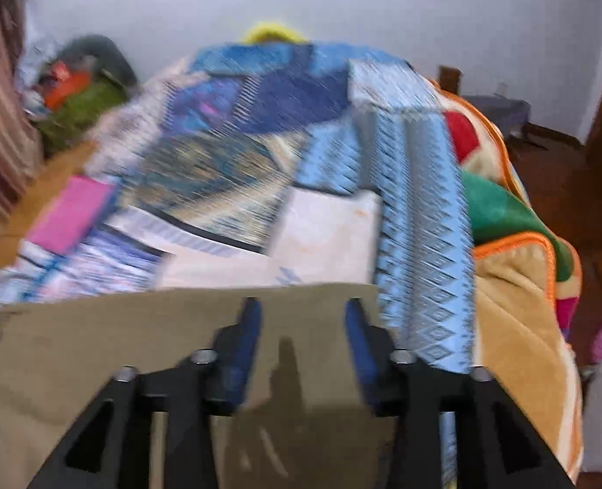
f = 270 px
Prompt: how far apart the colourful blanket at column 517, row 257 and the surface at column 478, row 126
Roughly is fine. Say it as you would aloud.
Response: one hundred seventy-nine millimetres

Prompt: Relative to the camera, is the colourful blanket at column 517, row 257 nearer than the surface at column 372, row 150? Yes or no?
Response: yes

Prompt: Check: the surface at column 363, row 162 nearer than 200 millimetres to camera? Yes or no?
Response: no

Prompt: What's the depth to the surface at column 499, row 146? Roughly is fine. Say it as you would aloud.
Response: two hundred twenty-six millimetres

Prompt: the depth at the surface at column 335, row 191? Roughly is fine. Say it as you would aloud.
Response: two hundred fifty-seven millimetres

Prompt: Let me know the depth of the surface at column 445, row 178. Roughly is fine. Say it as you would aloud.
Response: two hundred thirty-three millimetres

Prompt: Which of these is closer to the viewer: the surface at column 478, row 126 or the surface at column 107, row 375?
Response: the surface at column 107, row 375

